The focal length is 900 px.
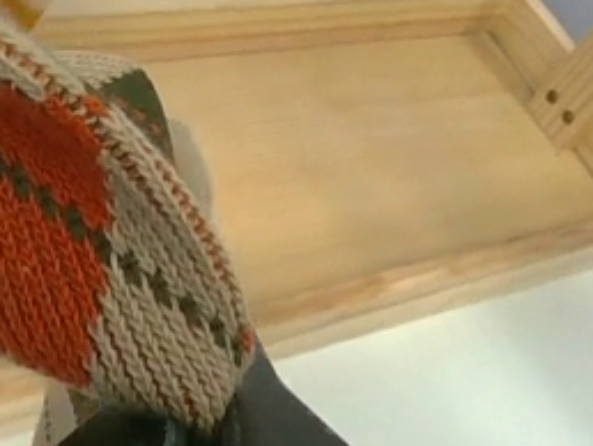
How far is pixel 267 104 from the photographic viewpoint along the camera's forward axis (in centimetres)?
61.5

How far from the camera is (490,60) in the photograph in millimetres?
747

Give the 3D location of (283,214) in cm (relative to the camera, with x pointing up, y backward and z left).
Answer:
(0.5, -56.3, 0.9)

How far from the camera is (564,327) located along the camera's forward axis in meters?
0.61

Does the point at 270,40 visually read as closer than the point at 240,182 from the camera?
No

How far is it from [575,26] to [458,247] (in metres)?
0.35

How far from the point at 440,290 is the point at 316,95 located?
183mm

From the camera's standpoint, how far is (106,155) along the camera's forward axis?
0.308ft

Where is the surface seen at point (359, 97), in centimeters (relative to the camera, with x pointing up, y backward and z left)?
(9.0, -65.6, -4.4)

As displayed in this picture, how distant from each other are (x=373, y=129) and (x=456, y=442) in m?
0.23

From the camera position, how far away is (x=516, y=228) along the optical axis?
0.64 metres

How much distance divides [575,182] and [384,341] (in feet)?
0.79

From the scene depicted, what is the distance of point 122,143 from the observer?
93 mm

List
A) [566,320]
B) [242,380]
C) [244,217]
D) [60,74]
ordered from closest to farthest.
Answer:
[60,74]
[242,380]
[244,217]
[566,320]

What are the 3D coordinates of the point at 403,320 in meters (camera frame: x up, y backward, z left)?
(-0.058, -0.548, -0.063)

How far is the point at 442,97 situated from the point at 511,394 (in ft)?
0.79

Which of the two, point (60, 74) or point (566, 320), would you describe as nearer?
point (60, 74)

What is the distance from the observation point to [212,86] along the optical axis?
0.60 meters

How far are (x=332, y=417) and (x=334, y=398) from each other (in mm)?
12

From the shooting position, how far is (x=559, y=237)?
58.0 cm

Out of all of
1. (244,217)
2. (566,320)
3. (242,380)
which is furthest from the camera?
(566,320)

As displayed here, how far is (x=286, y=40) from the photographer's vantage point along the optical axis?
64.4cm
